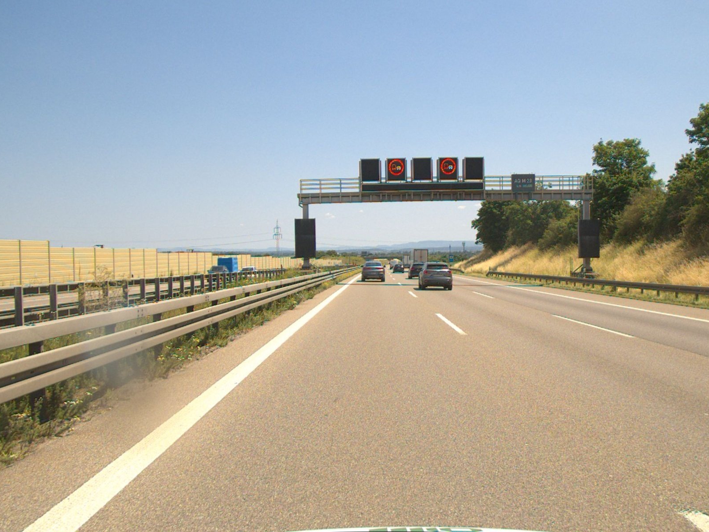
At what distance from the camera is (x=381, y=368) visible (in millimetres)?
10248

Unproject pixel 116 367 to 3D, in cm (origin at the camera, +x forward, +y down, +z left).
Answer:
(916, 121, 299)

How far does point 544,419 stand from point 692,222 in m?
43.0

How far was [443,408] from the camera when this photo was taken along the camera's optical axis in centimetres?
758

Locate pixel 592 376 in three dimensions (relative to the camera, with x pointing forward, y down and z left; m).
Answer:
(9.67, 1.44, -3.26)

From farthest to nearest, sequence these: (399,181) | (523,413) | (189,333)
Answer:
(399,181) > (189,333) > (523,413)

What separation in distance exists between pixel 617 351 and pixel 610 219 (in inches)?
2166

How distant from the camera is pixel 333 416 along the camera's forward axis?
713 cm

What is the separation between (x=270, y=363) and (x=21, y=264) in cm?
5304

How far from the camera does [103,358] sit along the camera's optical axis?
7.87 meters

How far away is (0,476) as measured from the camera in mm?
5169

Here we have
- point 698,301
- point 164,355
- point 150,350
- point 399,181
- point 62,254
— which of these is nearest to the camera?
point 150,350

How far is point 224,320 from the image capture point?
15621 mm

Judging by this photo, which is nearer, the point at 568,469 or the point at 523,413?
the point at 568,469

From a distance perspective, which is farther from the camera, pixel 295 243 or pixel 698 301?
pixel 295 243

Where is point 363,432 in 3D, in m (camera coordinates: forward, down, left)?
(6.43, 1.42, -0.08)

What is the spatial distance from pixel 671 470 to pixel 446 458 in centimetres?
168

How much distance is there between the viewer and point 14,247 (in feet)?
185

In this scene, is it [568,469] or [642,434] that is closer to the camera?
[568,469]

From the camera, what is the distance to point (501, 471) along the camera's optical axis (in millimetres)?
5246

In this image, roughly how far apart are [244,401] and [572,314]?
15586 mm

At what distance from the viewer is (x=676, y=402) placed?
7.72 meters

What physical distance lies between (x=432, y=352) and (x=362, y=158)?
4114 centimetres
